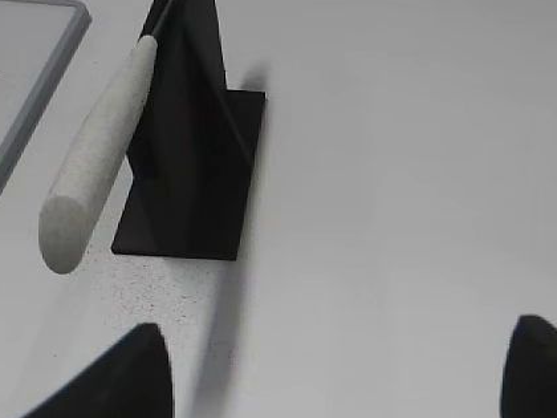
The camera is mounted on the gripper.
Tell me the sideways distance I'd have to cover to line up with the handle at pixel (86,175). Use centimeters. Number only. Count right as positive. -9.7
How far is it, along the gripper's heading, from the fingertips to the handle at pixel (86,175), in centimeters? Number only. 14.6
